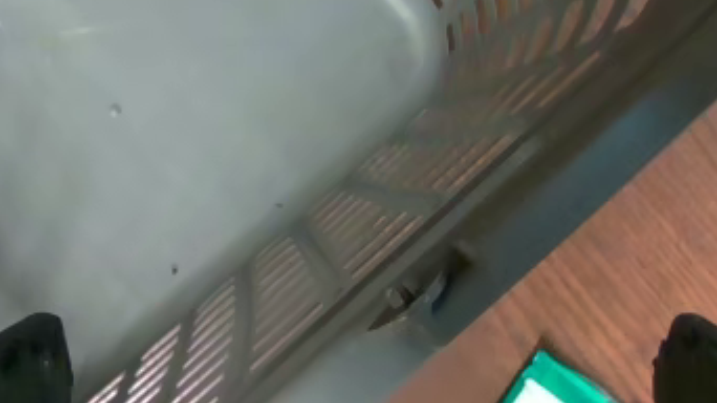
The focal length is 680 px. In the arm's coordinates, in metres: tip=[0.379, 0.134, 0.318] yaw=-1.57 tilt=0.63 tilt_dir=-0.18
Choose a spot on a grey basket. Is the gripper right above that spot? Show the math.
Grey basket: at (107, 110)
Where the gripper would land: (288, 252)
Gap right in the image ≈ -0.109 m
Gap up in the image ≈ 0.082 m
Image right, in the arm's axes = (cos(yaw), sin(yaw)) = (cos(-1.57), sin(-1.57)) = (0.001, -1.000)
Image up, in the arm's axes = (-sin(yaw), cos(yaw)) = (1.000, 0.001)
Move = gap right * image right + gap up * image up = -0.109 * (0.001, -1.000) + 0.082 * (1.000, 0.001) = (0.082, 0.109) m
Goal = tip + move = (0.379, 0.134) + (0.082, 0.109) = (0.461, 0.243) m
Distance to move = sqrt(0.082^2 + 0.109^2) = 0.136 m
Lined up (within 0.02 m)? 0.136 >= 0.02, so no
